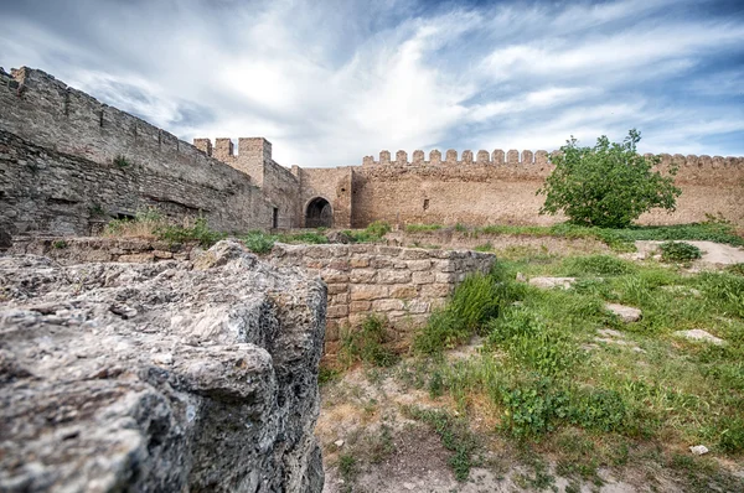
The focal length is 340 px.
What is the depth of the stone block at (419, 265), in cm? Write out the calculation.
Endpoints: (407, 266), (431, 265)
True size ≈ 30.6 cm
Size in pixels = √((431 − 407)² + (266 − 265)²) = 24 px
Depth = focal length × true size / size in pixels = 340 × 30.6 / 24 = 433.5 cm
